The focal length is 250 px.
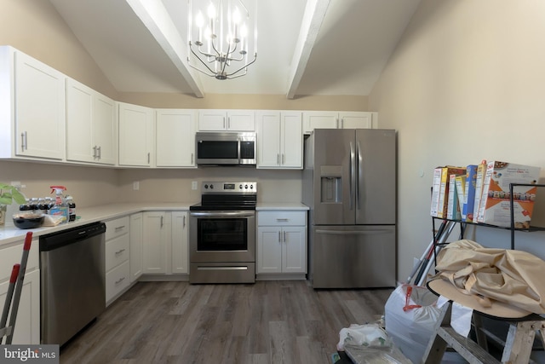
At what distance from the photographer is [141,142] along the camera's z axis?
3.13m

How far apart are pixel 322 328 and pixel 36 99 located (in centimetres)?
286

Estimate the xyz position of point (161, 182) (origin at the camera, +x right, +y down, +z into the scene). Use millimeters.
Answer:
(-1613, 12, 3566)

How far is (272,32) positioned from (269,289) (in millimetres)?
2918

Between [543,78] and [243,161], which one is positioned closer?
[543,78]

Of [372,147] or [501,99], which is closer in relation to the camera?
[501,99]

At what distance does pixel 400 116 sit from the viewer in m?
2.81

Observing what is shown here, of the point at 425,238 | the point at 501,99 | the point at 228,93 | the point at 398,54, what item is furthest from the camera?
the point at 228,93

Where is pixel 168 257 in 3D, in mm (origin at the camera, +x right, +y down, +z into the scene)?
(-1255, 912, 2955)

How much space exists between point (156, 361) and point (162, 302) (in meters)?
0.86

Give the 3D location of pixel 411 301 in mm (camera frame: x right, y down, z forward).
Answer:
(917, 785, 1617)

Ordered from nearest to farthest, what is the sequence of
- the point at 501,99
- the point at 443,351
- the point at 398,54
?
the point at 443,351, the point at 501,99, the point at 398,54

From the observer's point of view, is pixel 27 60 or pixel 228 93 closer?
pixel 27 60

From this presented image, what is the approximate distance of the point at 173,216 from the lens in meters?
2.97

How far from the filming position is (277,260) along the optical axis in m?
2.97

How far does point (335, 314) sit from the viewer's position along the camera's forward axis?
2.26 m

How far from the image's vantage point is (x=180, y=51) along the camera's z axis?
2.64m

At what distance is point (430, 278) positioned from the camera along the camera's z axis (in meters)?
1.31

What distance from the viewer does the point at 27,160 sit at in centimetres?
186

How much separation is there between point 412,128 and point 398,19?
47.0 inches

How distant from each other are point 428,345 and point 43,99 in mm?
3071

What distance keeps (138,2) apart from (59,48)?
47.4 inches

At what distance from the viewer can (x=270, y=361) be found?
1.69 m
